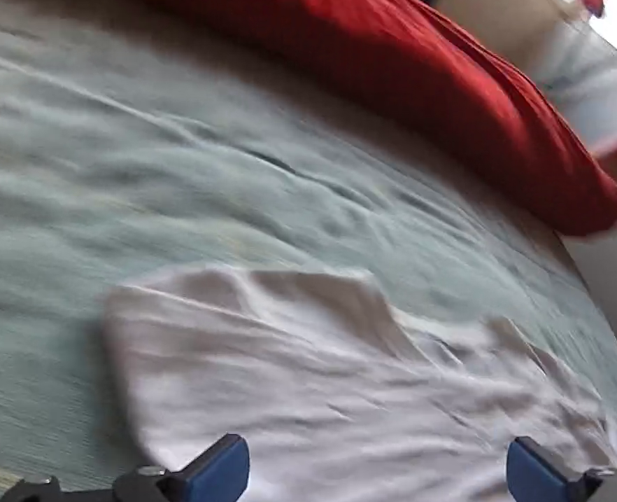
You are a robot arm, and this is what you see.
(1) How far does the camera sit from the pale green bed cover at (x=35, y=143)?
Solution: 0.241 m
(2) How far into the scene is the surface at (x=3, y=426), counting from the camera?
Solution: 0.143 m
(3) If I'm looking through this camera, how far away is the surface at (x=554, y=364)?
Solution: 0.424 m
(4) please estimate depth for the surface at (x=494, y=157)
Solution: 0.726 m
